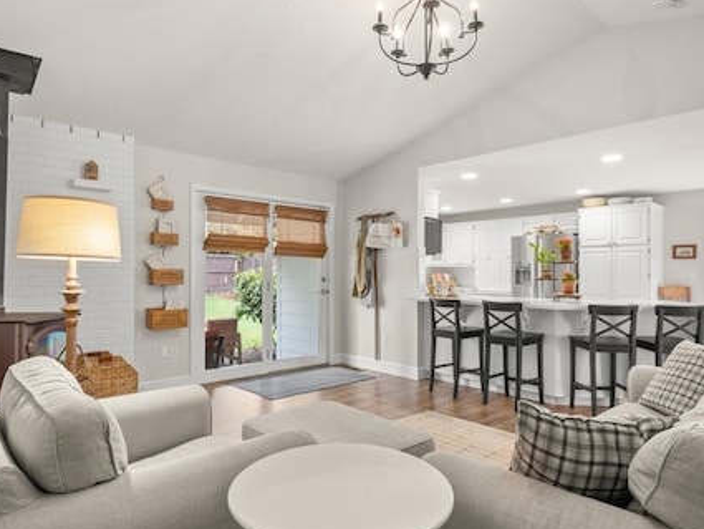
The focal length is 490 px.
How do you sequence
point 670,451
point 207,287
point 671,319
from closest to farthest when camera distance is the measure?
point 670,451 < point 671,319 < point 207,287

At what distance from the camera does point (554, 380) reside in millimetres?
4313

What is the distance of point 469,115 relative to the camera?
15.9ft

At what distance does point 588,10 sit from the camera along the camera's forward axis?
3711 millimetres

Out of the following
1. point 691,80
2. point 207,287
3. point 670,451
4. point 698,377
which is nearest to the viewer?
point 670,451

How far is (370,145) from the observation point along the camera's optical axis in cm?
538

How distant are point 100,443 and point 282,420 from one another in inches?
45.9

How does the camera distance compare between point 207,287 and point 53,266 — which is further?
point 207,287

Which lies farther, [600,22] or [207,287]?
[207,287]

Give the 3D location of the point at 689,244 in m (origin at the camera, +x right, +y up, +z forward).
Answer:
(4.46, 0.26, 6.44)

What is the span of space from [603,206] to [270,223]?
177 inches

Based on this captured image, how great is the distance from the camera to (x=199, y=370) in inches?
197

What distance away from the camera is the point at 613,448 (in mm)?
1167

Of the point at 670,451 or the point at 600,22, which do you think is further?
the point at 600,22

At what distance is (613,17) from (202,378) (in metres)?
4.75

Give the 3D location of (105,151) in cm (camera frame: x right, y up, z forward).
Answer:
(-211, 96, 432)

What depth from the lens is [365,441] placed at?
216cm

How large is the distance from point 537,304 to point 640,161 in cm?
202

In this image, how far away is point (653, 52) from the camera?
12.0 feet

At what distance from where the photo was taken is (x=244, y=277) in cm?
547

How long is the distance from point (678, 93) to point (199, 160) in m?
4.16

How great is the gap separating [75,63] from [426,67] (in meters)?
2.43

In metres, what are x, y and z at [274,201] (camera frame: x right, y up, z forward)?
(-0.88, 0.71, 5.68)
